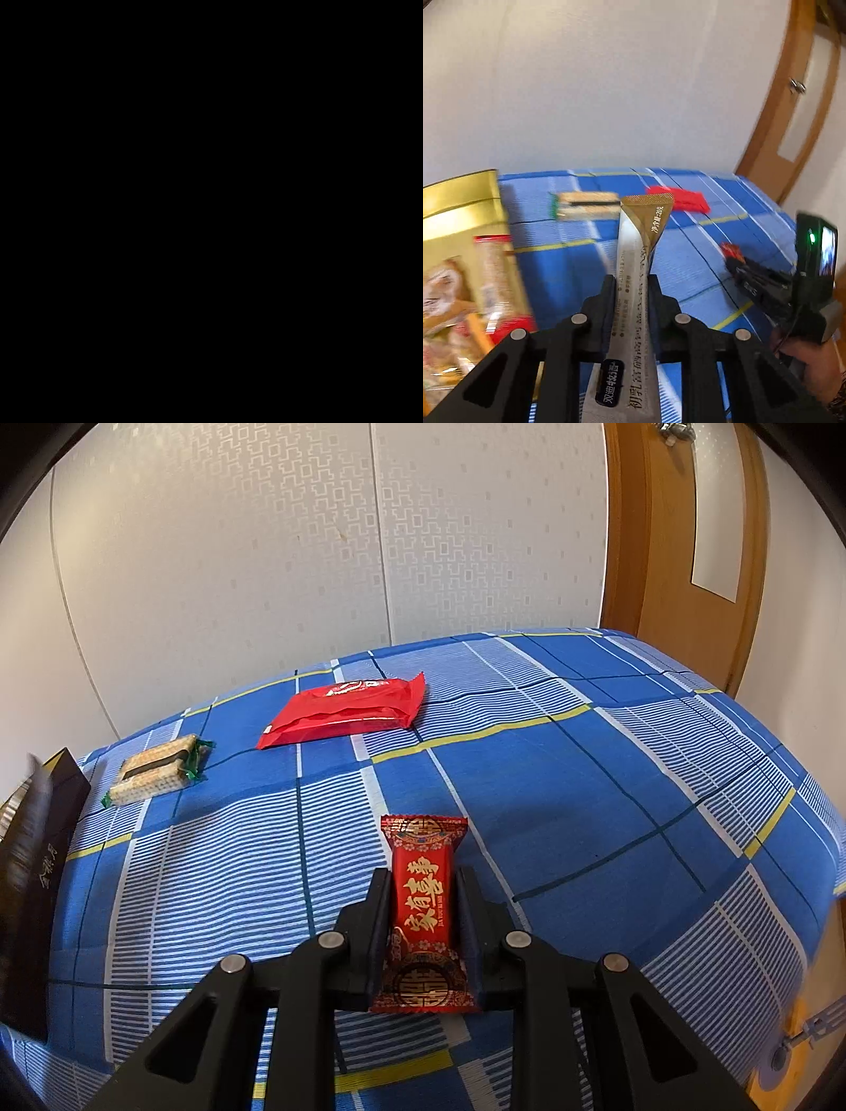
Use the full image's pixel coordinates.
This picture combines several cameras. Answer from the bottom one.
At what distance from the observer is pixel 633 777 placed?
16.5cm

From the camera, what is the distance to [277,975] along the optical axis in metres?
0.07

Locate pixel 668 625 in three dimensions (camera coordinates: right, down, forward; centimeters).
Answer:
(44.9, -30.4, 40.0)

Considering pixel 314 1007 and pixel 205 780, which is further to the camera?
pixel 205 780

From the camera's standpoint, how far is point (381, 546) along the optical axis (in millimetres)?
282

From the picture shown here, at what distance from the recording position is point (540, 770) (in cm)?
17.3

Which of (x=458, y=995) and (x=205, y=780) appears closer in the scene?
(x=458, y=995)

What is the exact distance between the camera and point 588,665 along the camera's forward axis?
27.6 centimetres

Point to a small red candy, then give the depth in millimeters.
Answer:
(423,900), 108 millimeters

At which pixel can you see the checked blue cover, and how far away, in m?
[581,793], 0.159 m

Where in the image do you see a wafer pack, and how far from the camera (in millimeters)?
(153, 770), 179 millimeters

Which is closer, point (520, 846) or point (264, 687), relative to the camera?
point (520, 846)

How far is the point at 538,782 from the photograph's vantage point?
167 millimetres

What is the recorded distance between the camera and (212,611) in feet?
0.85

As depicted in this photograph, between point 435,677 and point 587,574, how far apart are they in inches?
14.26

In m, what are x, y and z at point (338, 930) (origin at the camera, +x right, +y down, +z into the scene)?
(-0.022, 0.037, 0.080)

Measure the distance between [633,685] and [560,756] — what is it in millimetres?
159

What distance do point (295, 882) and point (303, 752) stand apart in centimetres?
9.8

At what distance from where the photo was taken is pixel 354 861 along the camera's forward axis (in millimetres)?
141

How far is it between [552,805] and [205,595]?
382 millimetres

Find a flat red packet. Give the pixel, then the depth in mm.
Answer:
(343, 709), 207 mm
